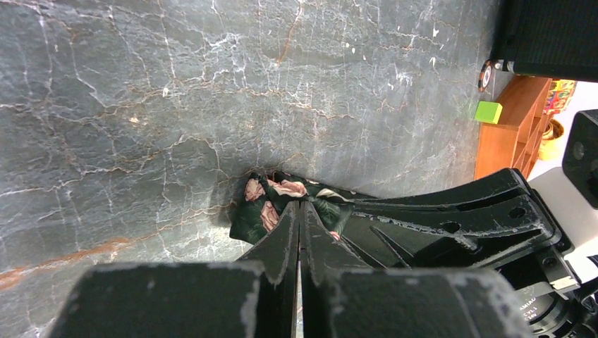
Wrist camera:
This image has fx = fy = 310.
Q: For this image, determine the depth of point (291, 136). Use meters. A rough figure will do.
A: Around 0.17 meters.
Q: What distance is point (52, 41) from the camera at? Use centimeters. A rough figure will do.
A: It's roughly 9 centimeters from the lens.
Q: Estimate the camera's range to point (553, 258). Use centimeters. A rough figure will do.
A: Roughly 15 centimeters.
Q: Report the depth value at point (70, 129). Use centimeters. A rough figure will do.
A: Its depth is about 10 centimeters.
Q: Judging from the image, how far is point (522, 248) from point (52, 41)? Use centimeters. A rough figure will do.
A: Close to 22 centimeters.
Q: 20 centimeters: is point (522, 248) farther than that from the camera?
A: nope
